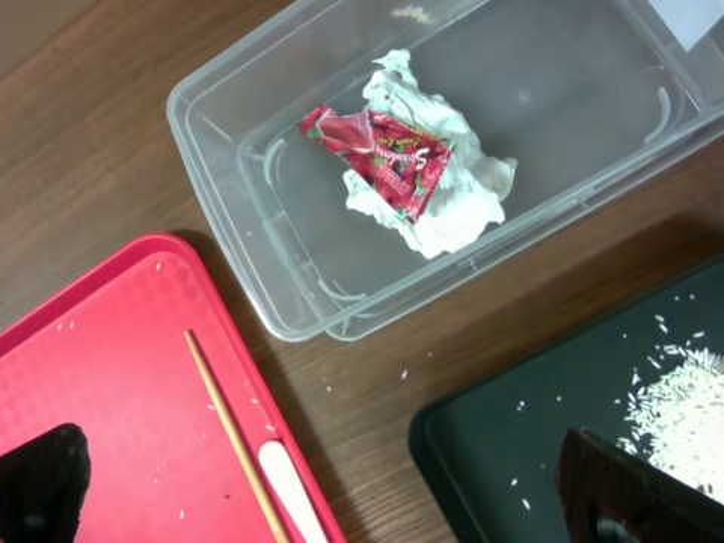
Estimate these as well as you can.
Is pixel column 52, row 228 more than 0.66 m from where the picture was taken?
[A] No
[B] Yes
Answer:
[A] No
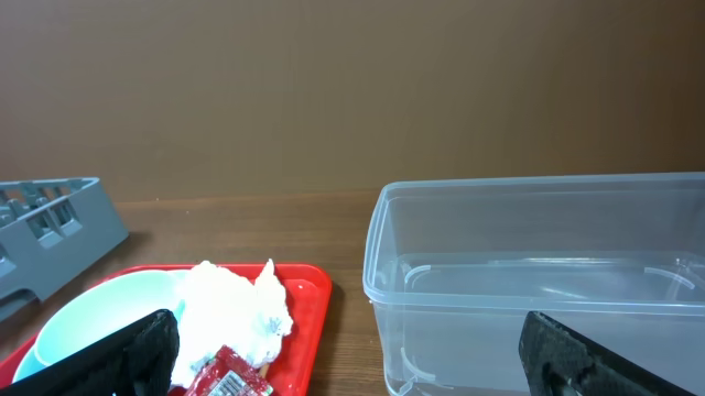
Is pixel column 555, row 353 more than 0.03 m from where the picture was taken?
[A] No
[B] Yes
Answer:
[B] Yes
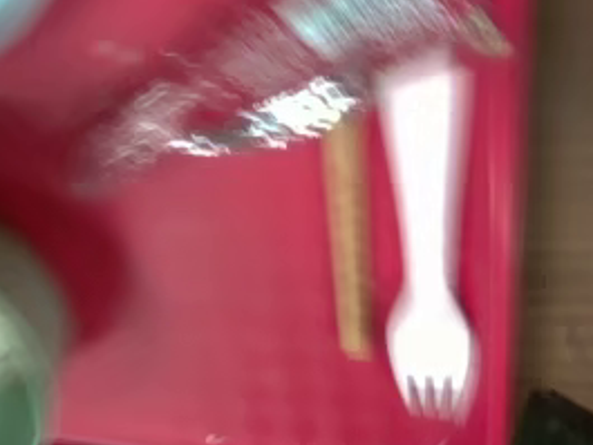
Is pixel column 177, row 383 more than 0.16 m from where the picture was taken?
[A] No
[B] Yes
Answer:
[B] Yes
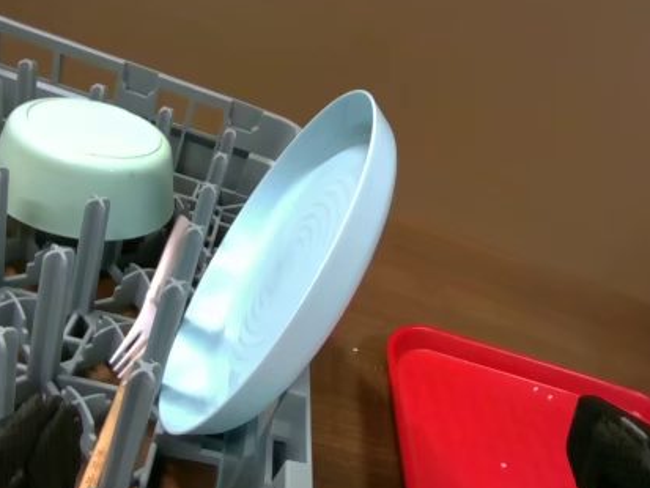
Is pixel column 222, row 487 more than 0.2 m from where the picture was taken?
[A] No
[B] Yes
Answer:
[B] Yes
